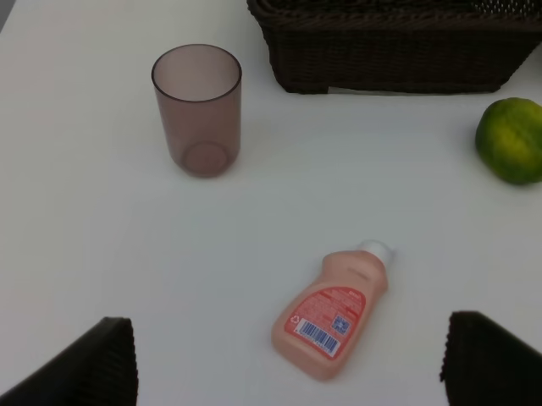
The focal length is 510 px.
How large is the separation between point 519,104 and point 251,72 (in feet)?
0.859

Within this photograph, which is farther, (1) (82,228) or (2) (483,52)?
(2) (483,52)

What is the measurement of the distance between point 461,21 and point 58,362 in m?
0.447

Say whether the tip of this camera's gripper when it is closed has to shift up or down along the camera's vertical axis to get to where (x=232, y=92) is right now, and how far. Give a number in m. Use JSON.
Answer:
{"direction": "up", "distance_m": 0.116}

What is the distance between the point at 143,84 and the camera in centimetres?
52.9

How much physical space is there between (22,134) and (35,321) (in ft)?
0.626

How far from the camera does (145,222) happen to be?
1.426ft

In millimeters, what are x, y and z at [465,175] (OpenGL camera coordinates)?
(177, 29, -481)

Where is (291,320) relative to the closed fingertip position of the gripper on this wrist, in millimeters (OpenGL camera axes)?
(8, -50, -236)

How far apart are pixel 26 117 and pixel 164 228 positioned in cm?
18.8

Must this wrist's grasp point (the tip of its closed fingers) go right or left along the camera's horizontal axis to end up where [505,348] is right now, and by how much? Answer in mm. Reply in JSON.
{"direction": "right", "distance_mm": 40}

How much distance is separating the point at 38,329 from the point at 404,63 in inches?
15.34

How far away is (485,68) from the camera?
19.79 inches

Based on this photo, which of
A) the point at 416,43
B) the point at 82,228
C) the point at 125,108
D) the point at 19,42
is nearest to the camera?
the point at 82,228

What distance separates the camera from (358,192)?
18.28 inches

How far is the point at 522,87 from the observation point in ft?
1.818

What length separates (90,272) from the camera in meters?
0.405

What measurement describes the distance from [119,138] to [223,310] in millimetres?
202

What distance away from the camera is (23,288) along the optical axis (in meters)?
0.394

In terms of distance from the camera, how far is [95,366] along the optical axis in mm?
99

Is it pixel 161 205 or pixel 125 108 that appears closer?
pixel 161 205

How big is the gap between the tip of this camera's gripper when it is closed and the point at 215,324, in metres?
0.273

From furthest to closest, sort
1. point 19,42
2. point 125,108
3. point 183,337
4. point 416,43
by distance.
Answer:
1. point 19,42
2. point 125,108
3. point 416,43
4. point 183,337

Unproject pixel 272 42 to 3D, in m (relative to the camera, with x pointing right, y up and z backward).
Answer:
(-0.003, 0.152, -0.477)

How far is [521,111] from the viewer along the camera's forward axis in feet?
1.486

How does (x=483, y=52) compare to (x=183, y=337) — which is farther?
(x=483, y=52)

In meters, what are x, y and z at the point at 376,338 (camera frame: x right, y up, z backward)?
(0.076, -0.099, -0.386)
